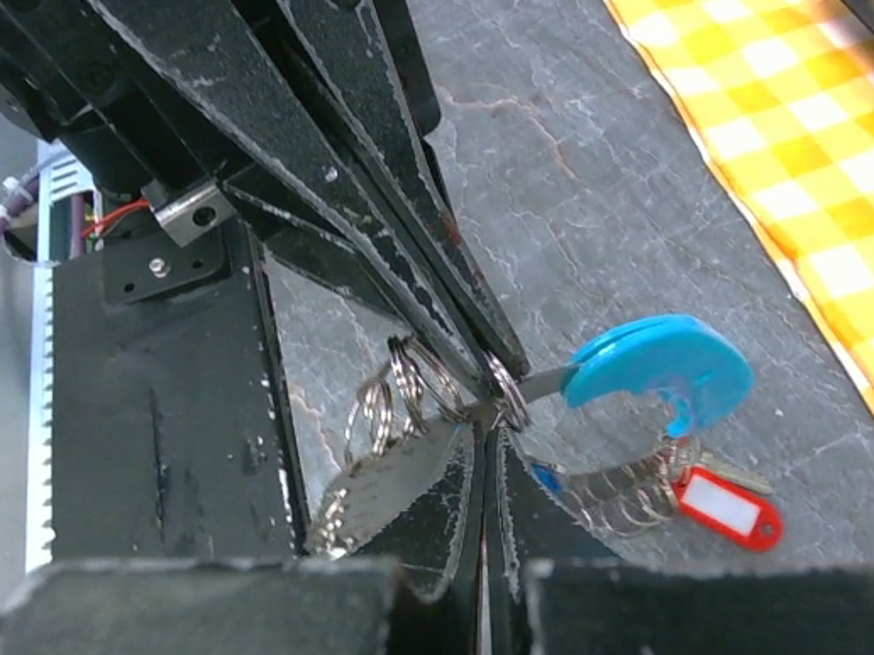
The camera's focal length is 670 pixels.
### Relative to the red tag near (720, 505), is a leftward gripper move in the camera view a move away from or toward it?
away from

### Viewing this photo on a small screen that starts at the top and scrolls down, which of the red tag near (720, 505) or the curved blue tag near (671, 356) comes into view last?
the red tag

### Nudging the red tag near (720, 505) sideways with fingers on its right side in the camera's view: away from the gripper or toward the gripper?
toward the gripper

